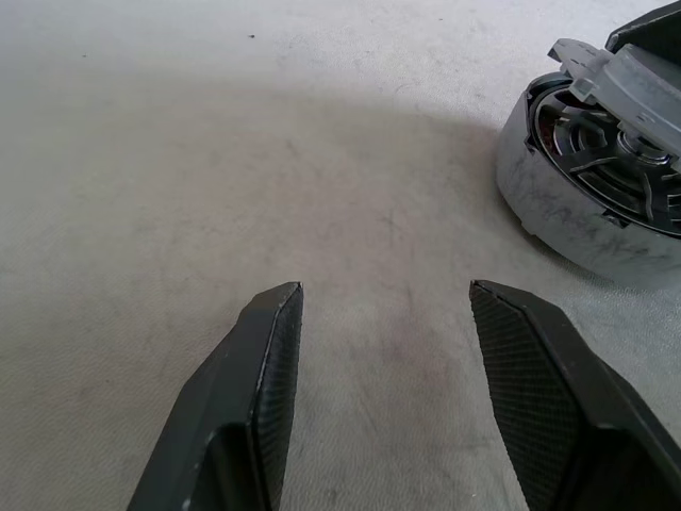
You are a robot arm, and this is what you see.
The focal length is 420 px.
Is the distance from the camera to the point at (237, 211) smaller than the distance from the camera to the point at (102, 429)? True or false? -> false
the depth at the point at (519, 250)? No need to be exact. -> 13 cm
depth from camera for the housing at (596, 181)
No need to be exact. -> 11 cm
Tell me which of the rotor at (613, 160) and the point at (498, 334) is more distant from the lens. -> the rotor at (613, 160)
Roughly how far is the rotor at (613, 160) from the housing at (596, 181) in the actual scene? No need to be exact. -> 1 cm
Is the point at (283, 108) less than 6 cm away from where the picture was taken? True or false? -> false
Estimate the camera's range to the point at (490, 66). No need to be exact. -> 20 cm
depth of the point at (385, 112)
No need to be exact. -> 16 cm
